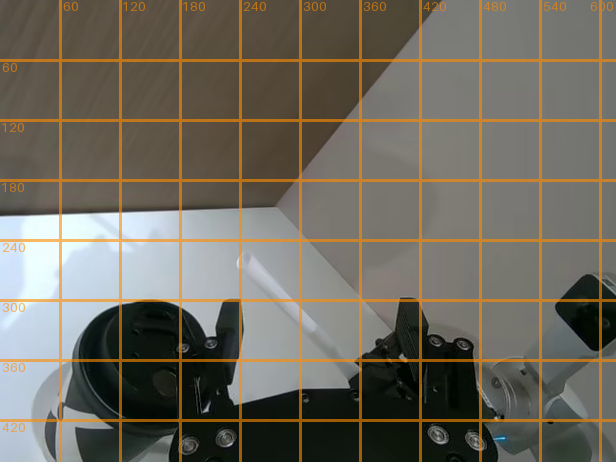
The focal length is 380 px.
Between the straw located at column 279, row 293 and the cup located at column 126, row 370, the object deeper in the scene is the straw.
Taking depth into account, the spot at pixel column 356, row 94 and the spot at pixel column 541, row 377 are 22.5 inches apart.
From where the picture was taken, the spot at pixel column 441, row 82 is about 26.2 inches away.
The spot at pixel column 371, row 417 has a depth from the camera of 4.9 inches.
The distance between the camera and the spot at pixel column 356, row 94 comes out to 28.3 inches.
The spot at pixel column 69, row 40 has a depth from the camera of 11.3 inches.
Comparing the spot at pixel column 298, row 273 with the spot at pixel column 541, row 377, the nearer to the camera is the spot at pixel column 541, row 377.
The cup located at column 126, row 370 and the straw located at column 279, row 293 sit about 14.8 inches from each other.
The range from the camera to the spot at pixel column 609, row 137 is 21.9 inches.
